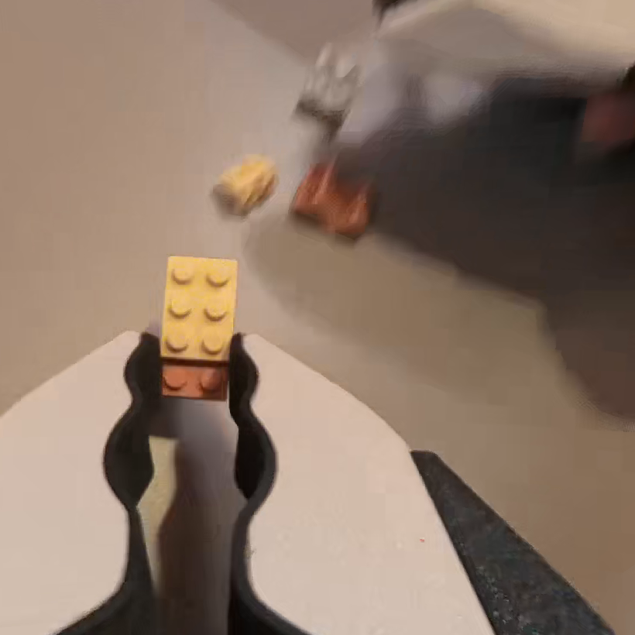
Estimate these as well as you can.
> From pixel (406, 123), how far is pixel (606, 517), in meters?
0.138 m
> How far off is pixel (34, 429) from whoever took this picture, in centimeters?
8.9 cm
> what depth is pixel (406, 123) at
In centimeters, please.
23.0 cm
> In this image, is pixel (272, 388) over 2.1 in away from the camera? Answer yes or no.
yes
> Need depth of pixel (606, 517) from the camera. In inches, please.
7.6 in
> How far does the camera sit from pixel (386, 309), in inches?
7.7 in
